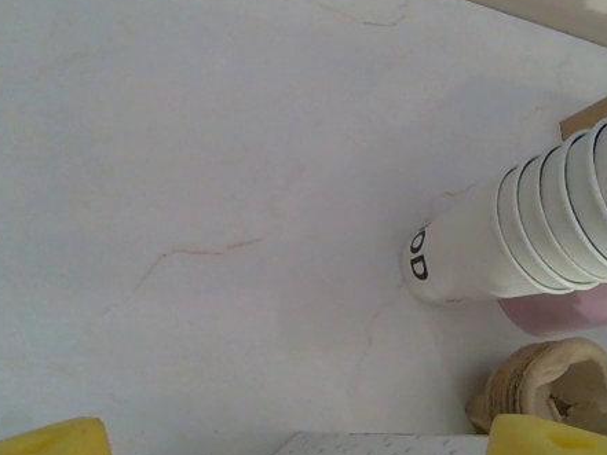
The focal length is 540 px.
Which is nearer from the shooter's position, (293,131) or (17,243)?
(17,243)

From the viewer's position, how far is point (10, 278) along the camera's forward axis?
0.290 m

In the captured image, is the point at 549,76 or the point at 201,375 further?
the point at 549,76

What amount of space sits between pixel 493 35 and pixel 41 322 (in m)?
0.522

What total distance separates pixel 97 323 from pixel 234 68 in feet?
0.703

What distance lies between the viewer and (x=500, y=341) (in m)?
0.448

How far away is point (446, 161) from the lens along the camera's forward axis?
486 mm

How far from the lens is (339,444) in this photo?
0.851 feet

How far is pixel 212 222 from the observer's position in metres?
0.358

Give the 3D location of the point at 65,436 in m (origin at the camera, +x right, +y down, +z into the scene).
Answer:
(-0.037, 0.032, 0.081)

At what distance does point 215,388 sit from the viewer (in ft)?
1.063

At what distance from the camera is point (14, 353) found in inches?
10.98

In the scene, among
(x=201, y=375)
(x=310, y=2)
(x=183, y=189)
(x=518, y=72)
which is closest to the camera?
(x=201, y=375)

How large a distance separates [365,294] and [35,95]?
0.844 ft

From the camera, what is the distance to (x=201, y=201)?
14.15 inches

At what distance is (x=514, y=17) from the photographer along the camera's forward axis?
619 mm

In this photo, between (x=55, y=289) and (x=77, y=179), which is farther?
(x=77, y=179)

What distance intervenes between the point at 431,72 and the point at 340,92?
0.116m

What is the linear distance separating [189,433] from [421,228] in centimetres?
22.4

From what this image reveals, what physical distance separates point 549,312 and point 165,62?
351mm

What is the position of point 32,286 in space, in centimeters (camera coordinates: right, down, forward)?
(-15.0, 3.3, 29.4)

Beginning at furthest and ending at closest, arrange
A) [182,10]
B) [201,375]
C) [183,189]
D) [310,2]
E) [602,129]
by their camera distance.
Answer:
[310,2] > [182,10] > [183,189] > [201,375] > [602,129]

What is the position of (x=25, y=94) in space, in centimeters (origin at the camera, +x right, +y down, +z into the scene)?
(-17.0, -8.2, 32.7)
